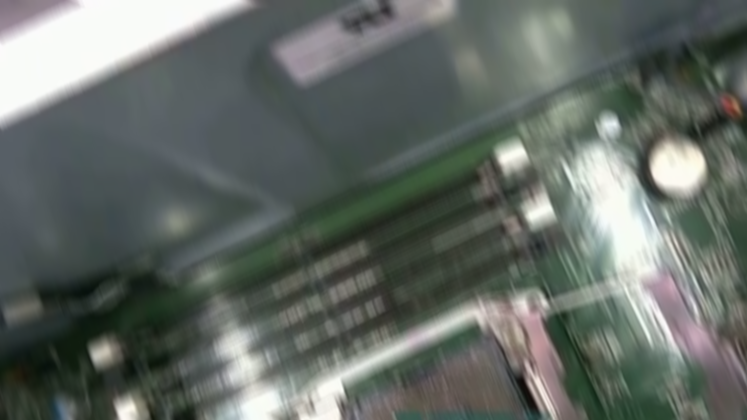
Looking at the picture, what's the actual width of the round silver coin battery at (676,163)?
approx. 0.9 inches
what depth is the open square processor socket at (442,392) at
approx. 7.6 inches
